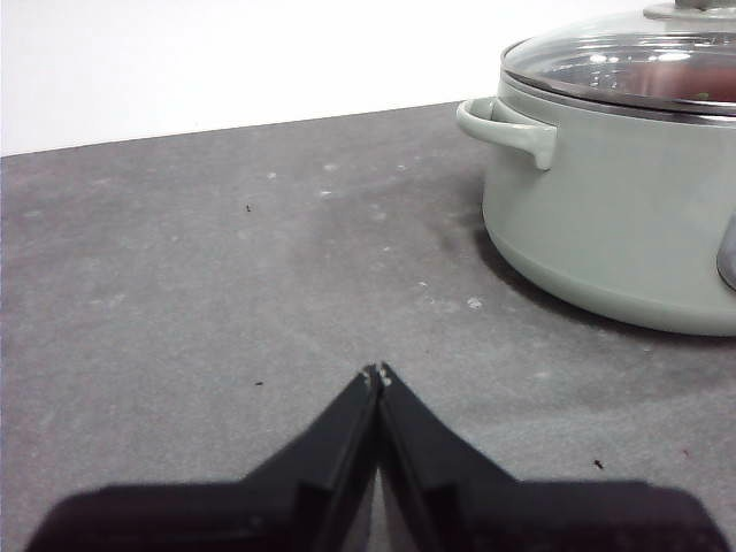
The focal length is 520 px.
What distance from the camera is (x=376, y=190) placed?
52.7 cm

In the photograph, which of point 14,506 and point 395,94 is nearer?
point 14,506

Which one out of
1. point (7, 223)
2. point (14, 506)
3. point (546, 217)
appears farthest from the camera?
point (7, 223)

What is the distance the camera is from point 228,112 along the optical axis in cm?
72.8

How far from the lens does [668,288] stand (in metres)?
0.283

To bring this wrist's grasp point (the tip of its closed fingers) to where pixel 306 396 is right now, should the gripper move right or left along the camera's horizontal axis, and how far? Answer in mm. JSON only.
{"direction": "left", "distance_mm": 40}

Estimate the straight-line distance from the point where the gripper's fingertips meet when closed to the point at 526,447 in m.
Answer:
0.158

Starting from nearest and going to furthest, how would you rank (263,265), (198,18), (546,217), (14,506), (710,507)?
(710,507)
(14,506)
(546,217)
(263,265)
(198,18)

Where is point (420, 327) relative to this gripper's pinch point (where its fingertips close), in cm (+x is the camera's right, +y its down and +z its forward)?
(2.9, 0.7, 21.1)

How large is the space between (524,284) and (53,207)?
468 mm

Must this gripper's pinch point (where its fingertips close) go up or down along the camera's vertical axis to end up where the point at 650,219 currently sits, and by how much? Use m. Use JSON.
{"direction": "up", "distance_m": 0.057}

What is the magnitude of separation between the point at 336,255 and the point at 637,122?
24.0cm

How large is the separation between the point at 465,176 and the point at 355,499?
0.478 m

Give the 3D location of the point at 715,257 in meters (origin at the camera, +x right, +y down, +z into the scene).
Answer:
(0.171, -0.010, 0.264)

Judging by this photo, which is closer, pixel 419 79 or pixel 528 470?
pixel 528 470

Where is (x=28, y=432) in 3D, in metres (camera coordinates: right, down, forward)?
(-0.189, 0.085, 0.284)

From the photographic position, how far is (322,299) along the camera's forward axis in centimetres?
37.4

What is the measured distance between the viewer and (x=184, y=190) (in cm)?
55.2

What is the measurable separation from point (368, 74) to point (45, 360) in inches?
22.81

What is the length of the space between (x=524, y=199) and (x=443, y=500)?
0.286 metres

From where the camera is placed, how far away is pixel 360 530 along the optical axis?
0.106 meters

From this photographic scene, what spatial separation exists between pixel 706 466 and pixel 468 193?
0.319 m

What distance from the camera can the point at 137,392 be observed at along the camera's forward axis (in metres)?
0.305

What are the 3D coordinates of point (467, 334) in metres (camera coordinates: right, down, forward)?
(0.058, 0.037, 0.334)

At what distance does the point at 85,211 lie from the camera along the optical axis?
1.706 ft

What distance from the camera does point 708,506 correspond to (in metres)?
0.227
